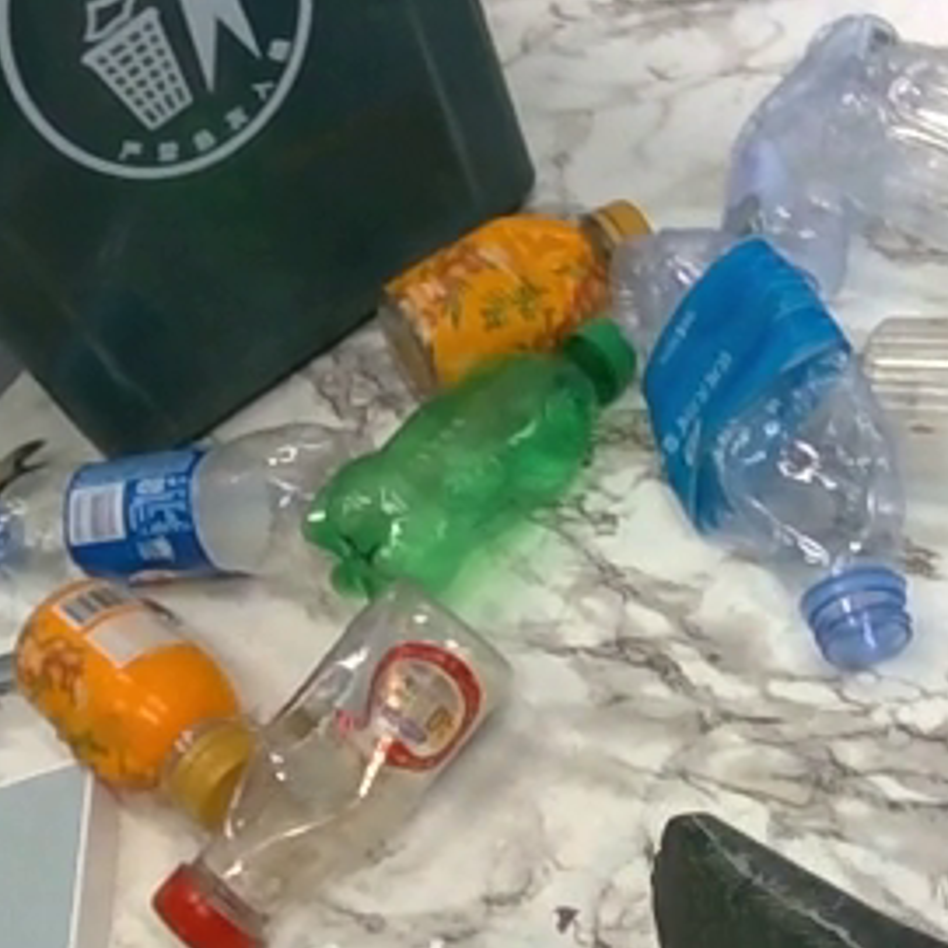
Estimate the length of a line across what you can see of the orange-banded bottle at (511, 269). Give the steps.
Real span ≈ 6.1 cm
Edges: (490, 226), (551, 348)
Span in pixels = √((551 − 490)² + (348 − 226)²) = 136 px
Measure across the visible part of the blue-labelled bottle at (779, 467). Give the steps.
Real span ≈ 7.7 cm
Edges: (688, 513), (882, 416)
Span in pixels = √((882 − 688)² + (513 − 416)²) = 217 px
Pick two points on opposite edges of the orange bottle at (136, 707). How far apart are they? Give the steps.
Real span ≈ 6.5 cm
Edges: (83, 761), (199, 645)
Span in pixels = √((199 − 83)² + (761 − 645)²) = 164 px
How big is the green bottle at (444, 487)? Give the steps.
Real span ≈ 16.0 cm
Edges: (333, 581), (625, 336)
Span in pixels = √((625 − 333)² + (581 − 336)²) = 381 px
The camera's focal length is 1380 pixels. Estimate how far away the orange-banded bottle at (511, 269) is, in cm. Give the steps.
Depth = focal length × real span / span in pixels = 1380 × 6.1 / 136 = 61.9 cm
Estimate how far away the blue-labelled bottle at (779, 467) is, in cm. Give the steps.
Depth = focal length × real span / span in pixels = 1380 × 7.7 / 217 = 49.0 cm
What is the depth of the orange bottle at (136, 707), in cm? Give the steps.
Depth = focal length × real span / span in pixels = 1380 × 6.5 / 164 = 54.7 cm
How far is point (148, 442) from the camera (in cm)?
67.4
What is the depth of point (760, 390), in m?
0.467
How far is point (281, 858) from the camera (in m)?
0.475
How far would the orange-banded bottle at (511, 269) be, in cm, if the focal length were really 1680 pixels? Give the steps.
Depth = focal length × real span / span in pixels = 1680 × 6.1 / 136 = 75.4 cm
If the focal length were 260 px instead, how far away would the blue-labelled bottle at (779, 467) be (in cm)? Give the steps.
Depth = focal length × real span / span in pixels = 260 × 7.7 / 217 = 9.2 cm
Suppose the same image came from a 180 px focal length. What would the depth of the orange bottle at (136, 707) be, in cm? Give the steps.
Depth = focal length × real span / span in pixels = 180 × 6.5 / 164 = 7.1 cm
